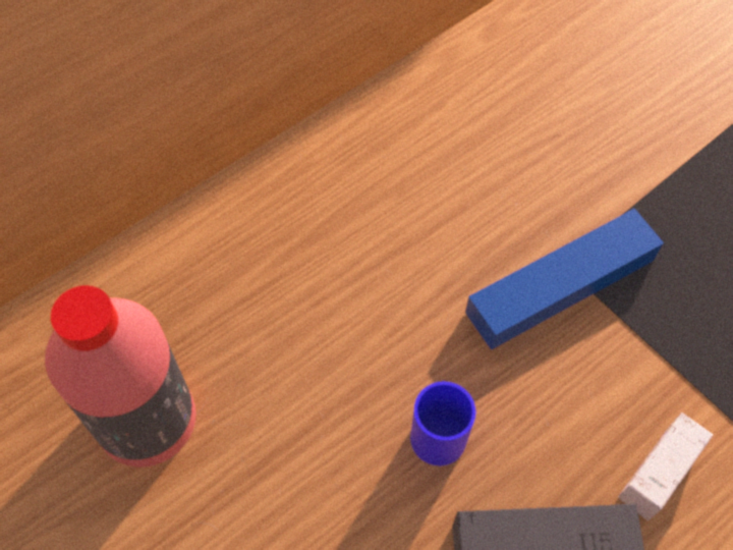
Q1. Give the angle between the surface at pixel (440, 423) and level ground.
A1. ~0 deg

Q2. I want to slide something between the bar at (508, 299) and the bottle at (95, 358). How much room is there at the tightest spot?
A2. ~187 mm

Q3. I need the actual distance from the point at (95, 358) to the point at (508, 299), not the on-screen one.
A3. ~266 mm

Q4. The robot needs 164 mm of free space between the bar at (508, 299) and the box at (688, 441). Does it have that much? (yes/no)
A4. no

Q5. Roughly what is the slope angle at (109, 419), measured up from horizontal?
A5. ~90 deg

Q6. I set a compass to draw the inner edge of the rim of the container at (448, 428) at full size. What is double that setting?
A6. ~32 mm

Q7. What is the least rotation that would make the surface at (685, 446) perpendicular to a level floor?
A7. ~90 deg

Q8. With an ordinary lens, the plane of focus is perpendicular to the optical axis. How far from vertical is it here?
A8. ~62 deg

